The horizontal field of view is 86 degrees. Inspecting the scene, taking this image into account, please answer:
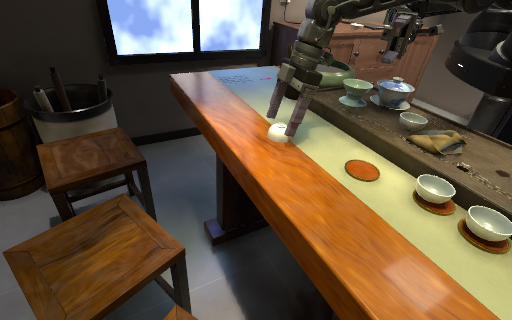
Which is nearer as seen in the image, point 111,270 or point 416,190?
point 416,190

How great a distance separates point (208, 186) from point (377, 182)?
1.184 m

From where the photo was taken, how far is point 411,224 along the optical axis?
485 mm

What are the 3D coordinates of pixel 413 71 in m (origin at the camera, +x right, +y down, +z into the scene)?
(1.368, -0.769, 2.370)

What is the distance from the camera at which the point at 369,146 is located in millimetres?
696

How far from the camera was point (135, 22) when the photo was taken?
5.038 feet

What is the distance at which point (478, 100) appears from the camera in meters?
2.667

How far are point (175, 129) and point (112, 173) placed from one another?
1005 millimetres

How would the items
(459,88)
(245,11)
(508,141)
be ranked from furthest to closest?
(459,88) → (245,11) → (508,141)

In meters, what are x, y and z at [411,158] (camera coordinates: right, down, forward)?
(0.343, -0.003, 0.603)

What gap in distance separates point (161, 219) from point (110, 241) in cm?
62.2

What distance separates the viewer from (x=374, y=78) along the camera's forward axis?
2.158 m

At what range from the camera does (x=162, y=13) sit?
1.576 m

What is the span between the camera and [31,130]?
1395mm

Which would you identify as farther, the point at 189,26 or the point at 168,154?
the point at 168,154

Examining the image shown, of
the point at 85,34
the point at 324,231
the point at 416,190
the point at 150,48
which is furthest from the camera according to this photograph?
the point at 150,48

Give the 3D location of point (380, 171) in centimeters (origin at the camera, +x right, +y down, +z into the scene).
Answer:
(28.1, 2.6, 61.5)

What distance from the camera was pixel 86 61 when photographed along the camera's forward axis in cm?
152.6

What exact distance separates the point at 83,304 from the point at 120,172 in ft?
1.763

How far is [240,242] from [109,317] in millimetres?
584

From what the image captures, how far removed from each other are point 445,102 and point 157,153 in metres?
2.966

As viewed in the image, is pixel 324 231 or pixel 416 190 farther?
pixel 416 190

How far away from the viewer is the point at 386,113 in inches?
31.72
